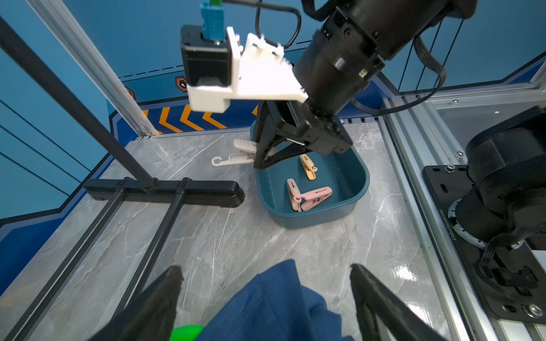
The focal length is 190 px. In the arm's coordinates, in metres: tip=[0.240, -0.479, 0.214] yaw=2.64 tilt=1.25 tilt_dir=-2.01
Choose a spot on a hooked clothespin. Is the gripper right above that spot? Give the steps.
Hooked clothespin: pixel (310, 168)
Where the gripper would land: (286, 306)
Gap right in the picture ≈ 0.048 m
Gap up in the picture ≈ 0.220 m
Picture right, in the arm's axes = (cos(yaw), sin(yaw)) = (cos(2.64), sin(2.64)) = (-0.877, 0.481)
Picture up, in the arm's axes = (-sin(yaw), cos(yaw)) = (-0.481, -0.877)
Move = gap right × picture right + gap up × picture up = 0.048 × (-0.877, 0.481) + 0.220 × (-0.481, -0.877) = (-0.148, -0.170) m
New position = tip + move = (0.240, -0.479) + (-0.148, -0.170) = (0.092, -0.649) m
Length of the move = √((-0.148)² + (-0.170)²) = 0.225 m
Lined up (within 0.02 m)? 0.225 ≥ 0.02, so no
